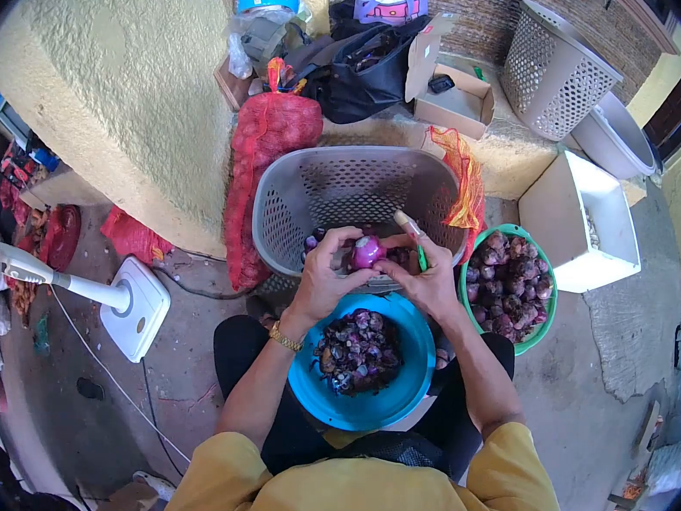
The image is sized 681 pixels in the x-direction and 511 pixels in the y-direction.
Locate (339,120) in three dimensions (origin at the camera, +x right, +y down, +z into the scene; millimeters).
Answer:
(-2, -377, 680)

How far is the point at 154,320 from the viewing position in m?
0.84

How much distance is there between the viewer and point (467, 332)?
0.33m

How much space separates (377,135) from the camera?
729mm

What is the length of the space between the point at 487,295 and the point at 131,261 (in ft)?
4.42

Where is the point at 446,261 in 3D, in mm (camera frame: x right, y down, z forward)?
(135, 8, 322)

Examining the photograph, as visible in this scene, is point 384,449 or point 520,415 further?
point 384,449

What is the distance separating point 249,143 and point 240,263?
0.34 metres

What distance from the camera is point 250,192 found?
652 millimetres

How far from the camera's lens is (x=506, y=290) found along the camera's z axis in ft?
1.88

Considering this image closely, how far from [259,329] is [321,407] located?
1.154 feet

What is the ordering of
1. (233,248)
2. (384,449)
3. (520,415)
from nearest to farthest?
(520,415)
(384,449)
(233,248)

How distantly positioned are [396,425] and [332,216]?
0.66m

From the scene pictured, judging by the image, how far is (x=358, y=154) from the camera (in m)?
0.61

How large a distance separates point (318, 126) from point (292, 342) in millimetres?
548

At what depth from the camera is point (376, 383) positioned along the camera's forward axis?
77.8 centimetres

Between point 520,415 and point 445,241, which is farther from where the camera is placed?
point 445,241

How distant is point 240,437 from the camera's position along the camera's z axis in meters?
0.28

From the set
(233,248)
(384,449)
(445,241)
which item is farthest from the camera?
(233,248)

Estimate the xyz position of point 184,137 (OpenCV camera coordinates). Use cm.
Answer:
(-36.3, -27.3, 50.1)

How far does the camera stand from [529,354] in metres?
0.79

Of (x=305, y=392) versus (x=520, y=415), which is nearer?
(x=520, y=415)

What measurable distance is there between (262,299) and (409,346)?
20.15 inches
